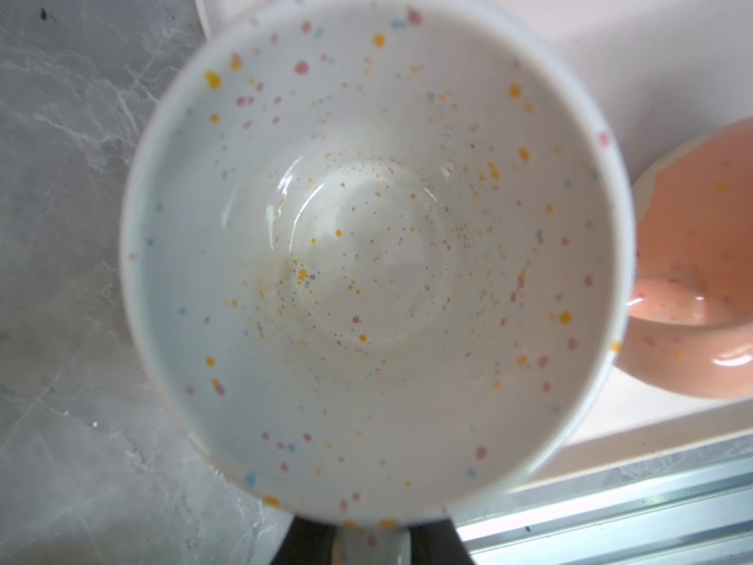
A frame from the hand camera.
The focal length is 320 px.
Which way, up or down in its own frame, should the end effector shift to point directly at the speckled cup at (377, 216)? up
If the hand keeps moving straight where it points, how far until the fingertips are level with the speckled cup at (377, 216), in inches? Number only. 2.9
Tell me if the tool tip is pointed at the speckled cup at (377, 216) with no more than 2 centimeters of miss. no
